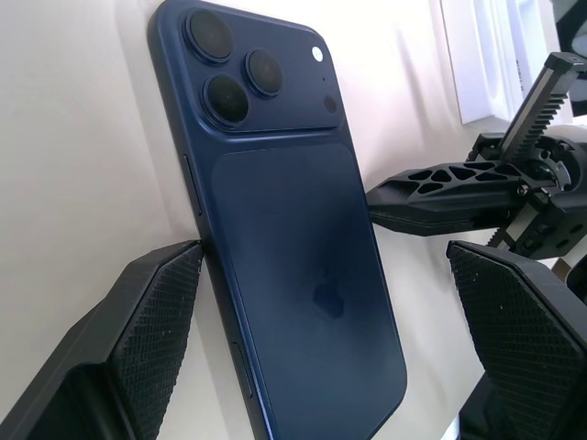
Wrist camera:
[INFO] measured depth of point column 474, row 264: 88 mm
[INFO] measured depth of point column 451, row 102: 242 mm
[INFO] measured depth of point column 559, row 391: 60 mm
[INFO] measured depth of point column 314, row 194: 123 mm
